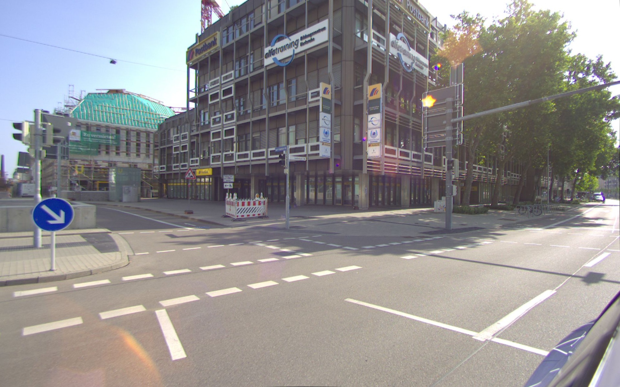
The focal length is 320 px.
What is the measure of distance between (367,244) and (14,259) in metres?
9.00

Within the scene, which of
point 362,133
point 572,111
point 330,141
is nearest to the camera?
point 330,141

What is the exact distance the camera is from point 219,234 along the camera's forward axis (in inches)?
482

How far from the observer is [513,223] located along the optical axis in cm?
1850

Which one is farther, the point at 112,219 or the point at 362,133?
the point at 362,133

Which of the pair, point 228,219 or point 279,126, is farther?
point 279,126

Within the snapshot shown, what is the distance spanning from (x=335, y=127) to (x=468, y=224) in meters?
11.8

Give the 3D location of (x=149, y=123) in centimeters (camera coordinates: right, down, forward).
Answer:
(-3085, -1267, 6322)

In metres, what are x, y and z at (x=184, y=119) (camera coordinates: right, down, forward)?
(-17.79, -9.95, 46.92)

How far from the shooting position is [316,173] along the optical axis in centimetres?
3163

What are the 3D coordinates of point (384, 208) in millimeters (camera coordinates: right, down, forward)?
(6875, 1533, 28012)

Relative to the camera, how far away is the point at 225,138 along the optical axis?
116ft

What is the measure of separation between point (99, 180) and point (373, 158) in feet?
172

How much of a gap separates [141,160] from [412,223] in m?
58.6

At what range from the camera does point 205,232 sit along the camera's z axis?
42.1ft

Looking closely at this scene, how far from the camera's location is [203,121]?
128 feet

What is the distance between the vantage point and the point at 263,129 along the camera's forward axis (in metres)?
30.9

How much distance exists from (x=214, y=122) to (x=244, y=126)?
5909mm

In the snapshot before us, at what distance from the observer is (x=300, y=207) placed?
28.2 metres

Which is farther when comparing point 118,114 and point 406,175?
point 118,114

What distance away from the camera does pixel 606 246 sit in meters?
9.92

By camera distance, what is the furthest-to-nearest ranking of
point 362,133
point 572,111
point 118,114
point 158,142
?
point 118,114, point 158,142, point 572,111, point 362,133

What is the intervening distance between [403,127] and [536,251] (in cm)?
2249
